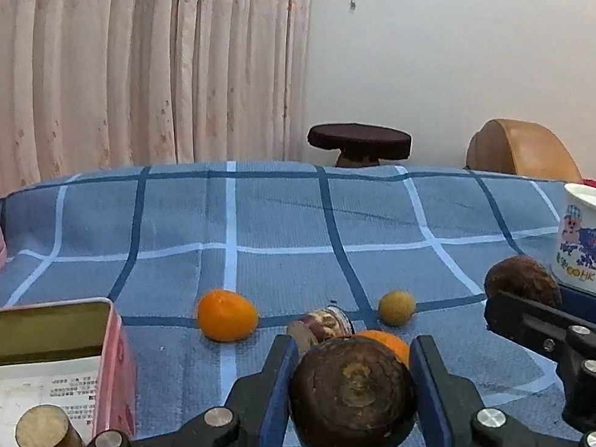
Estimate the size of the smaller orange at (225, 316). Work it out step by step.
Real span ≈ 4.1 cm
Endpoints: (196, 310), (257, 323)
Span in pixels = √((257 - 196)² + (323 - 310)²) = 62 px
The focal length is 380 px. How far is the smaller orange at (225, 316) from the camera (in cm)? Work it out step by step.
Depth = focal length × real span / span in pixels = 380 × 4.1 / 62 = 25.1 cm
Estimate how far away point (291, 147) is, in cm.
245.6
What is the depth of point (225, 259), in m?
0.325
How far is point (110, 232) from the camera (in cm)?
33.6
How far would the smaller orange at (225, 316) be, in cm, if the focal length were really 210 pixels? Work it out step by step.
Depth = focal length × real span / span in pixels = 210 × 4.1 / 62 = 13.9 cm
